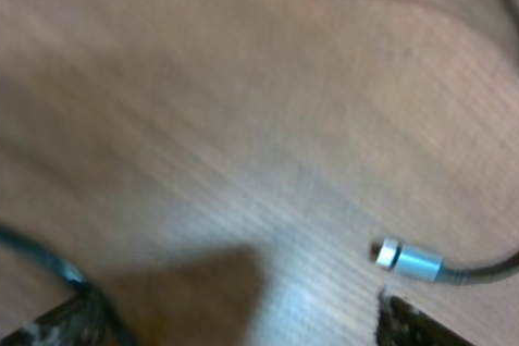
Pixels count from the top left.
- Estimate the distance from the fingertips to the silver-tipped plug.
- 3.8 in.
